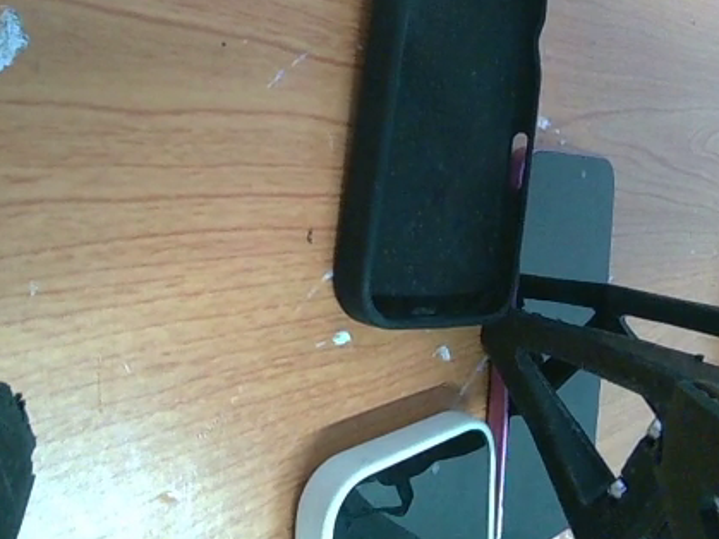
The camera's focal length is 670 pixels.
Q: Which direction and how far sideways to align the fingertips with the phone seen at column 570, row 206?
A: right by 0.090 meters
Q: Which way should the end effector shift to line up with the black case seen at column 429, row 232, left or right?
A: right
Q: Teleop check — nudging the hand 0.38 meters forward, would it still be short of the phone seen at column 570, row 206?
A: no
Q: I need the approach-axis distance from the fingertips to the black case.
A: 0.101 meters
